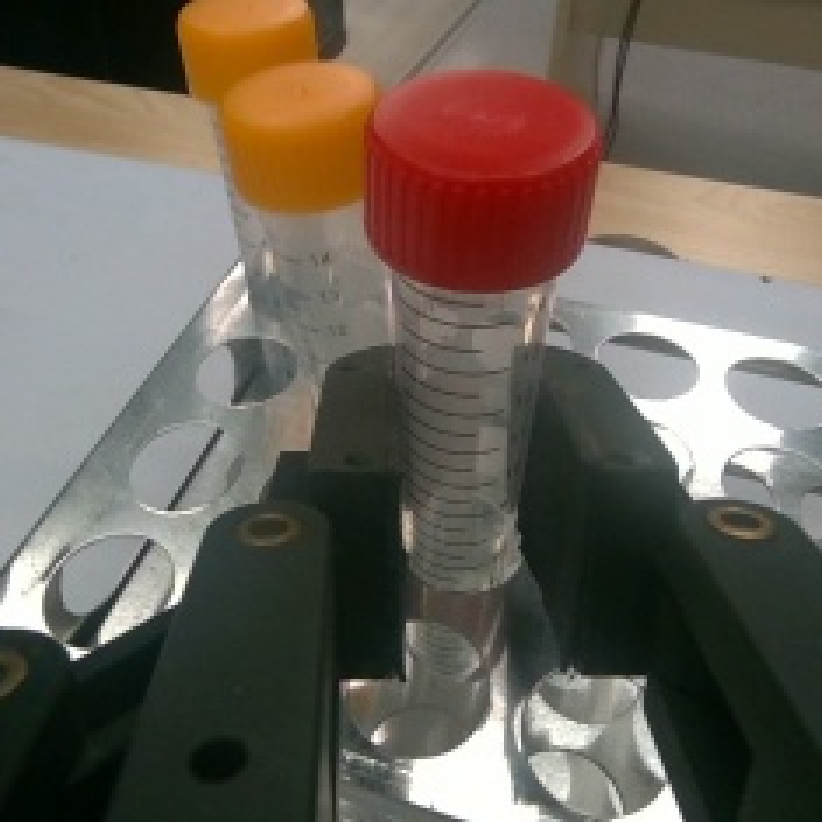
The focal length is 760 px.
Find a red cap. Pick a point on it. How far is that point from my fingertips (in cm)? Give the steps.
Where the fingertips would meet: pixel (465, 463), depth ≈ 11.2 cm
Red cap: pixel (480, 138), depth ≈ 6.1 cm
Ahead = object depth - fingertip depth = 6.1 - 11.2 = -5.1 cm
Right of the fingertips ≈ -0.3 cm
Down from the fingertips ≈ -2.9 cm
Distance = sqrt(ahead^2 + right^2 + down^2) = sqrt((-5.1)^2 + (-0.3)^2 + (-2.9)^2) = 5.9 cm
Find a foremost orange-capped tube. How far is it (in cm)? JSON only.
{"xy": [295, 113], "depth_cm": 9.1}
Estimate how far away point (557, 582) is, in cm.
8.4
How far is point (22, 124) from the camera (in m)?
0.40
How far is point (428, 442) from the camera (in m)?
0.09
